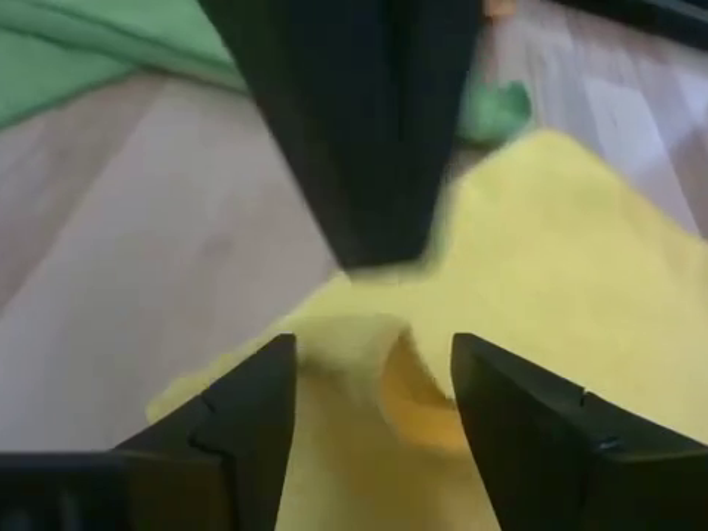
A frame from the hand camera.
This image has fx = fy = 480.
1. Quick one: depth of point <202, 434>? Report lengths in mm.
approximately 60 millimetres
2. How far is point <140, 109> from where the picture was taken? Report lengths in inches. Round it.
approximately 7 inches
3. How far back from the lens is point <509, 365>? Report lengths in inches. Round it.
approximately 3 inches
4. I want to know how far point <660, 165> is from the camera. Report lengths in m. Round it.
approximately 0.27 metres
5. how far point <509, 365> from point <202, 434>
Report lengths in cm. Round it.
approximately 5 centimetres
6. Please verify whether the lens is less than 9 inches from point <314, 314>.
yes
